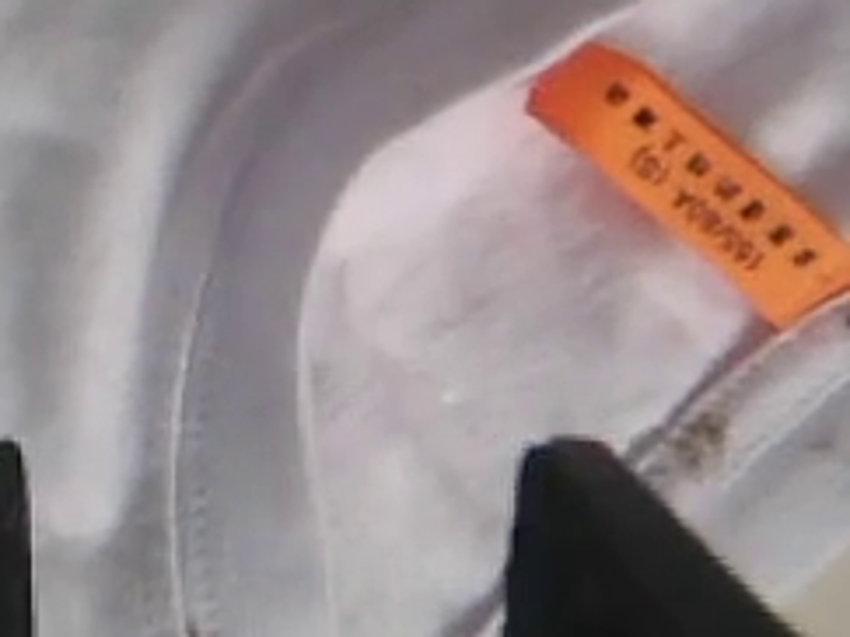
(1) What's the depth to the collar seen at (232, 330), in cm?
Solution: The collar seen at (232, 330) sits about 19.6 cm away.
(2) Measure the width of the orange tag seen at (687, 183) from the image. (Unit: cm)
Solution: Probably around 1.4 cm.
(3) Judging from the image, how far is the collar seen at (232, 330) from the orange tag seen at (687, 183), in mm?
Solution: It's about 58 mm.
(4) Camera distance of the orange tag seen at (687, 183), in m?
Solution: That's 0.208 m.
